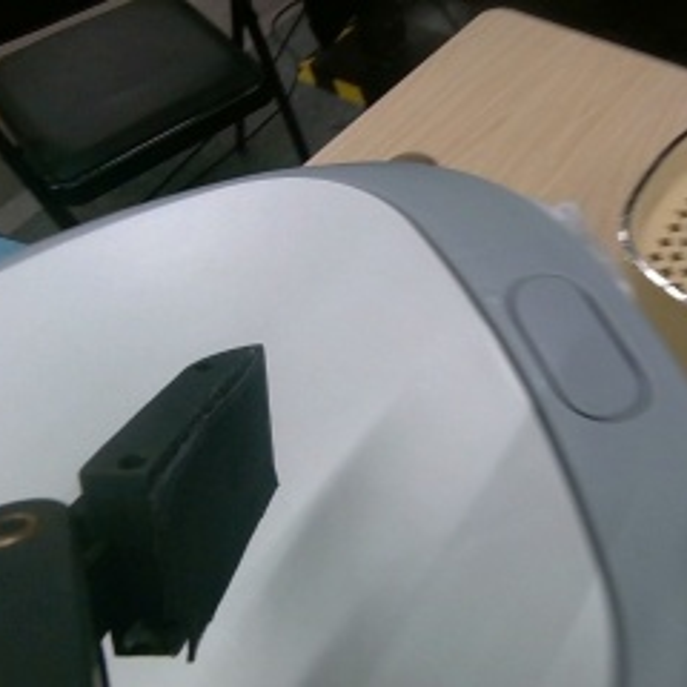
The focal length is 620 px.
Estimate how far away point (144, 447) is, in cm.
6.9
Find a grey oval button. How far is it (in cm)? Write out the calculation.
Location: (593, 370)
Endpoints: (528, 278), (623, 417)
Apparent span = √((623 - 528)² + (417 - 278)²) = 168 px
Real span ≈ 4.2 cm
Distance from the camera = focal length × real span / apparent span = 620 × 4.2 / 168 = 15.5 cm
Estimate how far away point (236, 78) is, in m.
1.017
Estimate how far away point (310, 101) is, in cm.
153.6
